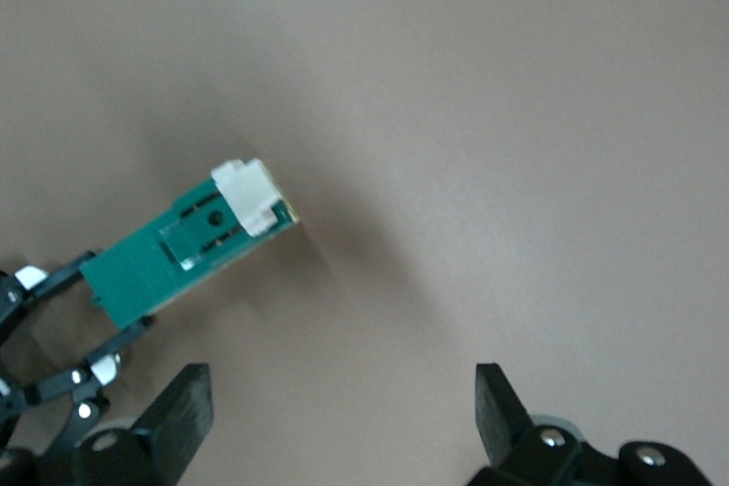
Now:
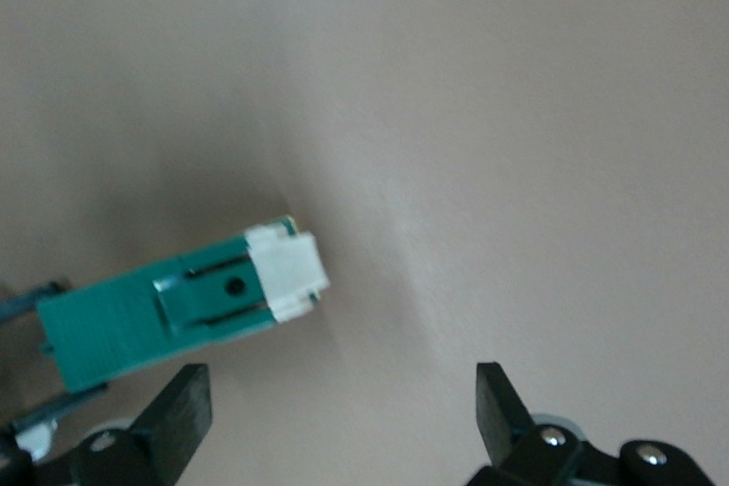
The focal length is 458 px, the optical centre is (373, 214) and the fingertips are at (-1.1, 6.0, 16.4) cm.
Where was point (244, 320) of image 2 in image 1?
[230, 242]
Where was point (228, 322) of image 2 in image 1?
[218, 247]
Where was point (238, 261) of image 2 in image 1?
[212, 197]
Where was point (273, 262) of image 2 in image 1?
[235, 190]
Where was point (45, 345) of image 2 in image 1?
[93, 297]
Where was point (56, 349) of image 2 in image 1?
[102, 299]
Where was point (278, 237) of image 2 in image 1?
[235, 168]
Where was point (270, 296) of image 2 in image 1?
[241, 218]
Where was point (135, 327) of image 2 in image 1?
[153, 269]
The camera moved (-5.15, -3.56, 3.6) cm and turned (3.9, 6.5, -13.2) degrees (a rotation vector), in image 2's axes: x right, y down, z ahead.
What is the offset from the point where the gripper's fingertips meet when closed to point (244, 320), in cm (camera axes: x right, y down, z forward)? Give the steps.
In image 1: (230, 242)
Lens distortion: small
Without the rotation = (230, 242) rotated by (-3.9, -6.5, 13.2) degrees = (164, 234)
Parallax in y = 234 − 320 = -86 px
Pixels from centre = 234 − 214 = 20 px
Depth = (focal length × move down − pixels from centre × move ahead) ÷ parallax = (458 × (-3.56) − 20 × 3.6) ÷ (-86) = (-1630.48 − 72) ÷ (-86) = -1702.48 ÷ (-86) = 19.8 cm
Right of the camera = (x − centre x) × depth ÷ focal length = (244 − 373) × 19.8 ÷ 458 = -5.6 cm
Down from the camera = (y − centre y) × depth ÷ focal length = (320 − 214) × 19.8 ÷ 458 = 4.6 cm
Offset = (right, down, depth) − fingertips = (-5.6, 4.6, 19.8) − (-1.1, 6.0, 16.4) = (-4.5, -1.4, 3.4) cm
Between the fingers? no
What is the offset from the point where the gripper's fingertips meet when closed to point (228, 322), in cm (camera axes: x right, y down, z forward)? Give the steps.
In image 1: (218, 247)
Lens distortion: small
Without the rotation = (218, 247) rotated by (-3.9, -6.5, 13.2) degrees = (150, 236)
Parallax in y = 236 − 322 = -86 px
Pixels from centre = 236 − 214 = 22 px
Depth = (focal length × move down − pixels from centre × move ahead) ÷ parallax = (458 × (-3.56) − 22 × 3.6) ÷ (-86) = (-1630.48 − 79.2) ÷ (-86) = -1709.68 ÷ (-86) = 19.9 cm
Right of the camera = (x − centre x) × depth ÷ focal length = (228 − 373) × 19.9 ÷ 458 = -6.3 cm
Down from the camera = (y − centre y) × depth ÷ focal length = (322 − 214) × 19.9 ÷ 458 = 4.7 cm
Offset = (right, down, depth) − fingertips = (-6.3, 4.7, 19.9) − (-1.1, 6.0, 16.4) = (-5.2, -1.3, 3.5) cm
Between the fingers? no
